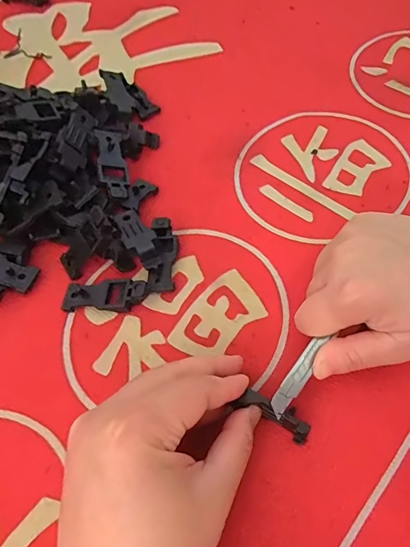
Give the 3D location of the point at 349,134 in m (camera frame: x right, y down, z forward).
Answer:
(0.127, -0.118, 0.329)

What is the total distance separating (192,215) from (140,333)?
99 millimetres

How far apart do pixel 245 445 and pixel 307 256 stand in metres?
0.136

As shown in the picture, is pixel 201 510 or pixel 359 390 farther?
pixel 359 390

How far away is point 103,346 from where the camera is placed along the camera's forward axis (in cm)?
26.4

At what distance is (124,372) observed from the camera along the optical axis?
0.251 m

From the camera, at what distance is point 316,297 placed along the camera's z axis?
21.3 centimetres

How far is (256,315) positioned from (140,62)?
0.311m

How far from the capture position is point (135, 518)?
0.469ft

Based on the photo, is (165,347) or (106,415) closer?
(106,415)

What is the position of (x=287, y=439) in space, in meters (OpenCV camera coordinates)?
(0.046, 0.091, 0.205)

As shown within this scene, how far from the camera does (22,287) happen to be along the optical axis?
11.56 inches

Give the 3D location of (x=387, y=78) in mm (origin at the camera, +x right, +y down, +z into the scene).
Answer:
(178, -186, 364)

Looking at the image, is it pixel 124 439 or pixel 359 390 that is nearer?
pixel 124 439

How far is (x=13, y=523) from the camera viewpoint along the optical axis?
8.49 inches

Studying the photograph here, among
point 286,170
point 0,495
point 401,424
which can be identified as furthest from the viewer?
point 286,170

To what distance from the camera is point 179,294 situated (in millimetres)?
273

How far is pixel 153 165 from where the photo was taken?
1.140 ft

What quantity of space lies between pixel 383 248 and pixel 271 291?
84 mm

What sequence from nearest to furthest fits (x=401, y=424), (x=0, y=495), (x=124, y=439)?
1. (x=124, y=439)
2. (x=401, y=424)
3. (x=0, y=495)

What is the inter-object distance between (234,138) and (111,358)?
212 mm

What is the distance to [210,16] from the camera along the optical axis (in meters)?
0.464
